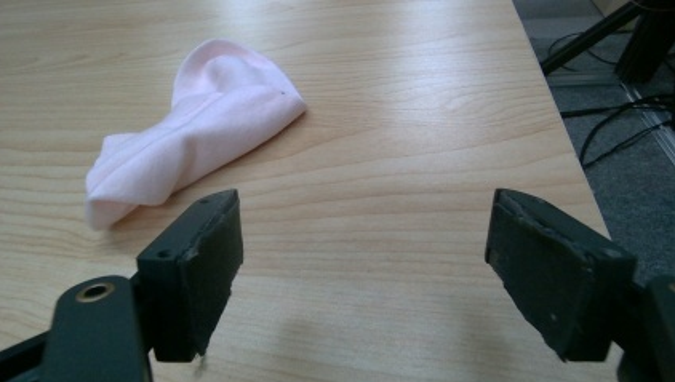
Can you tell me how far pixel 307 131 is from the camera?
0.18m

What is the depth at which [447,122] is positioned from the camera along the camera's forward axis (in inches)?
6.81

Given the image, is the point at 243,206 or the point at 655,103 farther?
the point at 655,103

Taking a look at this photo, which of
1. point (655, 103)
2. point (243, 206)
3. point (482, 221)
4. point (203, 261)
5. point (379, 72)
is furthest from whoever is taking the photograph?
point (655, 103)

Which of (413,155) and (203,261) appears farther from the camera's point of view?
(413,155)

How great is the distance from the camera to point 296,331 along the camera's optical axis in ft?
0.39

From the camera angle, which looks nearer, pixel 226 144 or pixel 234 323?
pixel 234 323

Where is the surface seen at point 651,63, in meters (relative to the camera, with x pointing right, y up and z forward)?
(1.024, 0.417, 1.131)

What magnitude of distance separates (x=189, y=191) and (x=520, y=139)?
0.16 metres

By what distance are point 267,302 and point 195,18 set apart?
279 millimetres

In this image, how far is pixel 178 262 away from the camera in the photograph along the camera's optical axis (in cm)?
6.5

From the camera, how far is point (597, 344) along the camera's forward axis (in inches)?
2.62

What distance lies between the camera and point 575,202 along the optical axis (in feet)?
0.44

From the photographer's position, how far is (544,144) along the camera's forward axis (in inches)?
6.11

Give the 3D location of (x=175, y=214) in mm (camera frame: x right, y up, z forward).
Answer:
(-74, -11, 158)

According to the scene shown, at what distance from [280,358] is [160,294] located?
0.195 feet

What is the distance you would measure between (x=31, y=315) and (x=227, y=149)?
0.337 ft

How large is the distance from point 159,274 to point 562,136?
6.65 inches

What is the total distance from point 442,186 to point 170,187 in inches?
4.79

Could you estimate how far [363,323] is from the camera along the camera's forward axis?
0.12 metres

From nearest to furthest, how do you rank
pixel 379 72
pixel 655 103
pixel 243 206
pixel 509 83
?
pixel 243 206 < pixel 509 83 < pixel 379 72 < pixel 655 103

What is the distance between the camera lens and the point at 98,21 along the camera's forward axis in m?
0.33

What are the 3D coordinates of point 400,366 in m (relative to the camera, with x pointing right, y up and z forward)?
(0.020, -0.054, 0.107)
